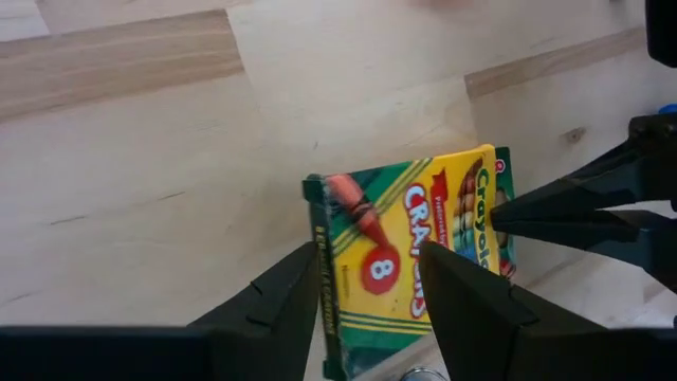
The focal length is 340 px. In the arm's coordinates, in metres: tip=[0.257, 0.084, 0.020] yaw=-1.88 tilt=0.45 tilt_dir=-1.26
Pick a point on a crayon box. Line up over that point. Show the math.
Crayon box: pixel (384, 207)
Going straight down, the gripper lands at: (362, 247)
Offset right in the picture ≈ 0.010 m
Offset up in the picture ≈ 0.013 m
Picture right, in the arm's axes = (cos(yaw), sin(yaw)) = (cos(-1.88), sin(-1.88)) = (-0.304, -0.953)
Picture up, in the arm's axes = (-sin(yaw), cos(yaw)) = (0.953, -0.304)
Move = offset right × picture right + offset up × picture up = 0.010 × (-0.304, -0.953) + 0.013 × (0.953, -0.304) = (0.009, -0.013) m
New position = tip + move = (0.257, 0.084) + (0.009, -0.013) = (0.266, 0.071) m
Distance to move = √(0.009² + (-0.013)²) = 0.016 m
Lined up already (within 0.02 m)? 0.016 < 0.02, so yes
